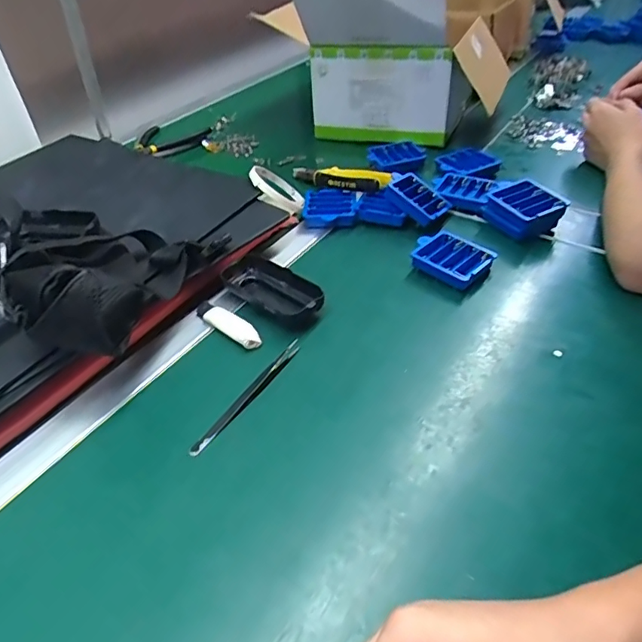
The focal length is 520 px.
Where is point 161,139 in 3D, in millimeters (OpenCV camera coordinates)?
(-272, -310, 882)

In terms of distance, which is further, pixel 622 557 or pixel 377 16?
pixel 377 16

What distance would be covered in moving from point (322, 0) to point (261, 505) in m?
0.600

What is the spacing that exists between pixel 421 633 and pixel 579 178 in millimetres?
629

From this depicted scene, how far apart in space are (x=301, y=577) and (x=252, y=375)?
17.7 cm

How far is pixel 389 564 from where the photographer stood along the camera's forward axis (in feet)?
1.065

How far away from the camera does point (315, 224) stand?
61.6 cm

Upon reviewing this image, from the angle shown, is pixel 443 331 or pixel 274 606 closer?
pixel 274 606

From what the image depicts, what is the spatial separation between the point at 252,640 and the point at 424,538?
123mm

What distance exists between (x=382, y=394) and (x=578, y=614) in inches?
9.00

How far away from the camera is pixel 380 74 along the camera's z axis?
2.316ft

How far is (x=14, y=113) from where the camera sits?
970 mm

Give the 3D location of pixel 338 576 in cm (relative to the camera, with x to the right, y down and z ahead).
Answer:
(1.1, 16.0, 32.3)

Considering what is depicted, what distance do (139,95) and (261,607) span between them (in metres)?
1.950

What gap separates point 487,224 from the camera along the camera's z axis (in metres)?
0.596

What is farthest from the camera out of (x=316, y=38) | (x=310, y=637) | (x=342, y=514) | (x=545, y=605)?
(x=316, y=38)

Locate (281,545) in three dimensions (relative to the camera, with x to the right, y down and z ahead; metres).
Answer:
(-0.026, 0.148, 0.342)

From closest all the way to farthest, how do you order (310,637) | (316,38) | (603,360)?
(310,637) < (603,360) < (316,38)

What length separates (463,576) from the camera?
0.319 metres

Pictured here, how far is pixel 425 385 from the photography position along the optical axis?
17.16 inches

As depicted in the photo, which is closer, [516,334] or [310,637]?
[310,637]

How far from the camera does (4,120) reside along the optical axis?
0.963 m

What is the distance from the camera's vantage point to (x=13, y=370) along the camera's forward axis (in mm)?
399
